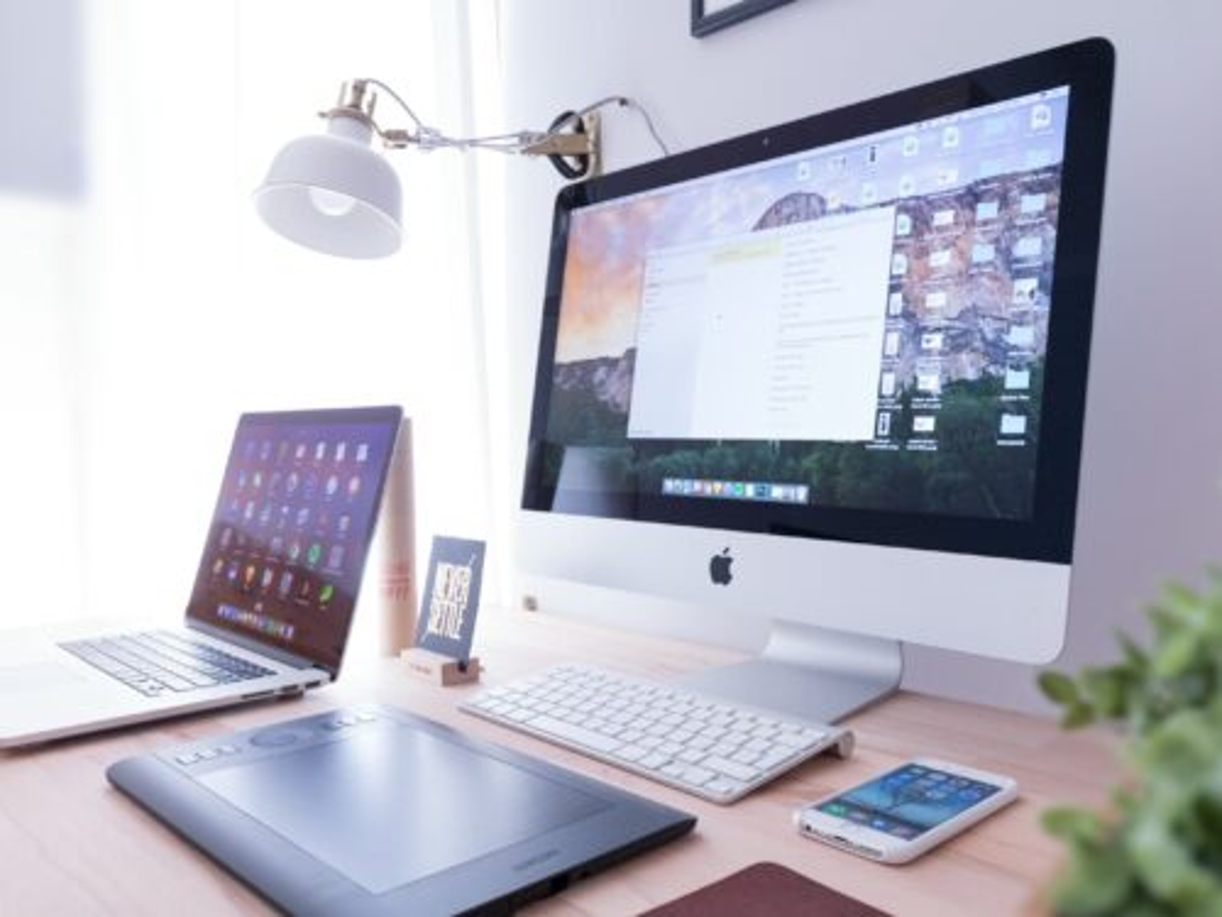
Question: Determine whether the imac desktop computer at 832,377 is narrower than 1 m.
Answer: Yes

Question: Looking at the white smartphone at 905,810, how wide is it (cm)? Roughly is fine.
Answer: 5 cm

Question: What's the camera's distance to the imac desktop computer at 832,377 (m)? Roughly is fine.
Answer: 1.01 m

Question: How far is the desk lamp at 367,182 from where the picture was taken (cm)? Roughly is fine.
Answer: 121 cm

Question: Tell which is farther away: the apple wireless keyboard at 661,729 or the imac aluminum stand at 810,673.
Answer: The imac aluminum stand

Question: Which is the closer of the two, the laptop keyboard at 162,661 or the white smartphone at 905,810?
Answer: The white smartphone

